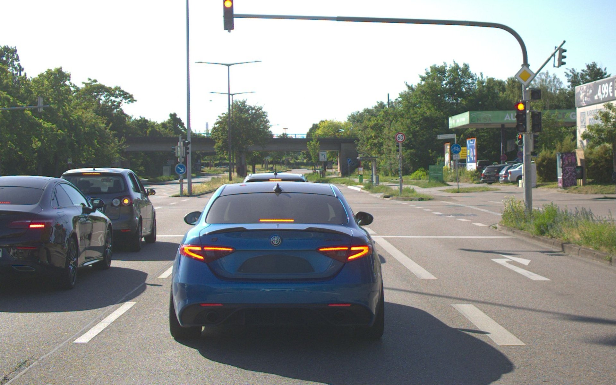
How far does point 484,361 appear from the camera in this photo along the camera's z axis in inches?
353

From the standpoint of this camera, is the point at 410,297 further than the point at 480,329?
Yes

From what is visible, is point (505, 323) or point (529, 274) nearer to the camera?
point (505, 323)

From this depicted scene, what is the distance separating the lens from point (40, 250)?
42.8ft

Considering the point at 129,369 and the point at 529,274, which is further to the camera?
the point at 529,274

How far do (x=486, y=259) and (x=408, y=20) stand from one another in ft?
36.8

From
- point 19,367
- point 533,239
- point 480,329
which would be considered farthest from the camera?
point 533,239

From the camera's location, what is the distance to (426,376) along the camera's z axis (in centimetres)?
827

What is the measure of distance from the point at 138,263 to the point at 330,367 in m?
9.76

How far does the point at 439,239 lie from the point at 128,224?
7780mm

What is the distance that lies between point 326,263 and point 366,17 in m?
20.7

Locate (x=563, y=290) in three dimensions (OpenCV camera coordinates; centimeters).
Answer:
(340, 133, 1450)

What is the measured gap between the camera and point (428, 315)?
1174 centimetres

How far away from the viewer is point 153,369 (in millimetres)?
8553

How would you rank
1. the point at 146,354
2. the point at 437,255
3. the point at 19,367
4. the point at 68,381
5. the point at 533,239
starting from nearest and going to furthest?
the point at 68,381 < the point at 19,367 < the point at 146,354 < the point at 437,255 < the point at 533,239

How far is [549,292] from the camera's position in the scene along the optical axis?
46.6 feet

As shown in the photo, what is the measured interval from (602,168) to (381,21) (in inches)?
1332

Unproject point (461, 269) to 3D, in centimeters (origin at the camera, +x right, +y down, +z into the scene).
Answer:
(246, 128, 1732)

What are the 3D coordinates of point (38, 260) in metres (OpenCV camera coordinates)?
(-3.17, 0.84, 12.99)

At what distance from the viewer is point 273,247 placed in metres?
9.02

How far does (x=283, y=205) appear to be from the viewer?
9636mm

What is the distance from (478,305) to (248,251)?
447cm

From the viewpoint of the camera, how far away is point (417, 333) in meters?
10.4
